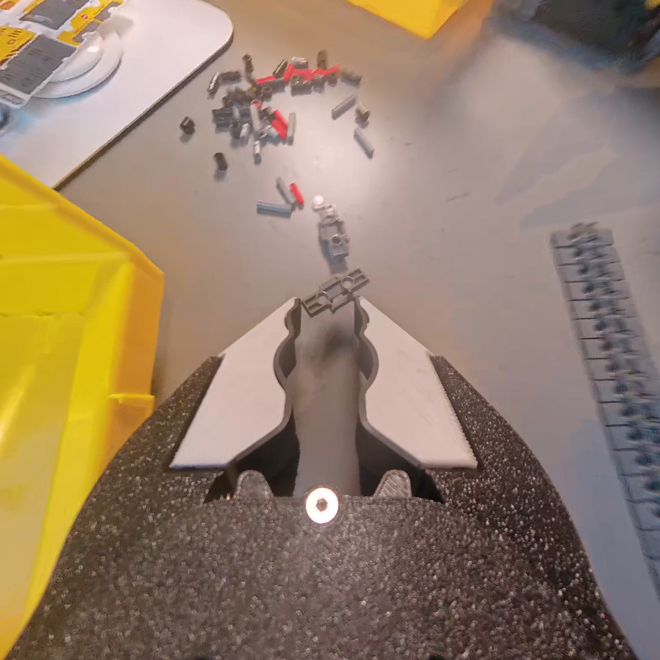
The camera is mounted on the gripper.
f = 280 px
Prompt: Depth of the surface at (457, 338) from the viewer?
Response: Roughly 16.5 centimeters from the viewpoint.

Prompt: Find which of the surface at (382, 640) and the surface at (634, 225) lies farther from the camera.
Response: The surface at (634, 225) is the more distant one.

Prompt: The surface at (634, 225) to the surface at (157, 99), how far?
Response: About 34.8 centimeters apart.

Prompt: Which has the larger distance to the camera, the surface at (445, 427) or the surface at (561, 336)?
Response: The surface at (561, 336) is deeper.

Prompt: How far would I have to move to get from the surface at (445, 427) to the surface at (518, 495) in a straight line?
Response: My estimate is 1.9 centimeters.

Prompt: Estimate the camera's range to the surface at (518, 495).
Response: I'd estimate 5.8 centimeters.

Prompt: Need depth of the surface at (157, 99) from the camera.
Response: It's 20.5 centimeters away.

